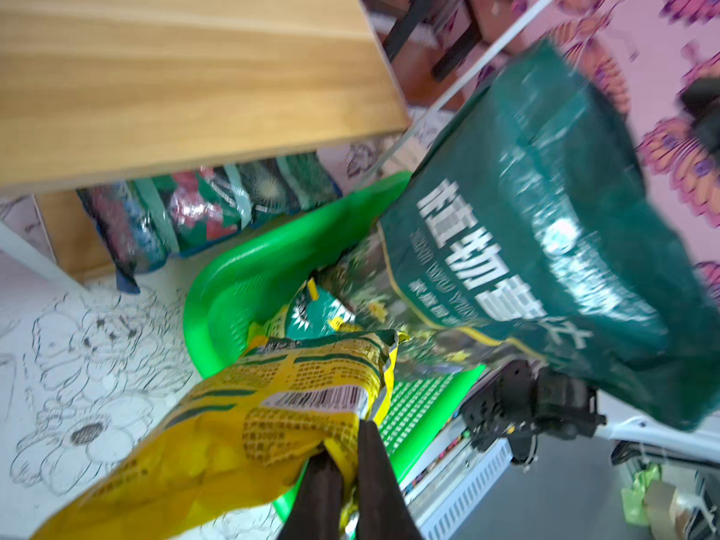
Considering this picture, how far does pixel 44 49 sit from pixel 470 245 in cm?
24.8

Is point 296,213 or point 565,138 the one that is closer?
point 565,138

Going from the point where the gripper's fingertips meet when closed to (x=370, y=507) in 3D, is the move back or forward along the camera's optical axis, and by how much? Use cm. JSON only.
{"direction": "back", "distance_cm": 3.3}

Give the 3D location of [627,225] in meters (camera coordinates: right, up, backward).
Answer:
(0.142, 0.022, -0.165)

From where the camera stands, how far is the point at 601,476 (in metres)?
0.625

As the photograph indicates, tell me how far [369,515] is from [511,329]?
0.234m

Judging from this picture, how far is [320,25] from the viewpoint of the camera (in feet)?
0.771

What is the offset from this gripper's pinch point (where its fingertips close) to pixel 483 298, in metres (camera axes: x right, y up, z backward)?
(0.088, 0.031, -0.118)

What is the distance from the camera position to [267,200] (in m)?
0.308

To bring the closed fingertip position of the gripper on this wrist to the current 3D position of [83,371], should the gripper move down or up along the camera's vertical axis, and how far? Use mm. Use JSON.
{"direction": "down", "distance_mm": 40}

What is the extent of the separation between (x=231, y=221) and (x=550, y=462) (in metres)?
0.655

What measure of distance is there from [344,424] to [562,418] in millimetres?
457

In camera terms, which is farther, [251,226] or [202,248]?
[251,226]

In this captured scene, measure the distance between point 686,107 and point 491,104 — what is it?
12.1 cm

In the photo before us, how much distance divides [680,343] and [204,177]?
13.91 inches

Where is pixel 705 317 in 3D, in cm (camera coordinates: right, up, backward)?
(18.3, -2.4, -16.6)

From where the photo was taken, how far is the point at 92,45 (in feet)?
0.499

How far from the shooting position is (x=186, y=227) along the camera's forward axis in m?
0.261

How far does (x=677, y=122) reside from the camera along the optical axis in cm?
48.2

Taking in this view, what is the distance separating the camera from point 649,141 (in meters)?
0.509

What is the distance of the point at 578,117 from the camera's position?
0.514 ft

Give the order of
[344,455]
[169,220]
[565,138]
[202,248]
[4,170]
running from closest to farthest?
[344,455] → [4,170] → [565,138] → [169,220] → [202,248]

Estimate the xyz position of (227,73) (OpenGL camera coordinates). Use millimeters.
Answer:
(-85, 117, -188)

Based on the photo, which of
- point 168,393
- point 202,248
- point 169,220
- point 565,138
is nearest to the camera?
point 565,138

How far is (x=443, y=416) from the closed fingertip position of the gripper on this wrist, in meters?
0.288

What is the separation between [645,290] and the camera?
0.579 ft

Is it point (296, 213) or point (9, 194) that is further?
point (296, 213)
